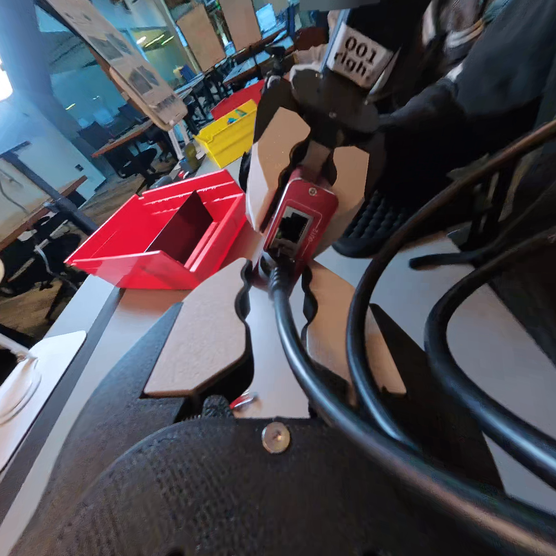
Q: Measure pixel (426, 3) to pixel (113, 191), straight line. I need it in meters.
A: 5.712 m
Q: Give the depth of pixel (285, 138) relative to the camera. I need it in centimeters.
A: 14.6 cm
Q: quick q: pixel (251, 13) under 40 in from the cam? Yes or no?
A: no
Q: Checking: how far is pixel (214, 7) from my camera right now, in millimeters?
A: 3531 mm
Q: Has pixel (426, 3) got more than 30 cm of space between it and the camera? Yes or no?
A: no
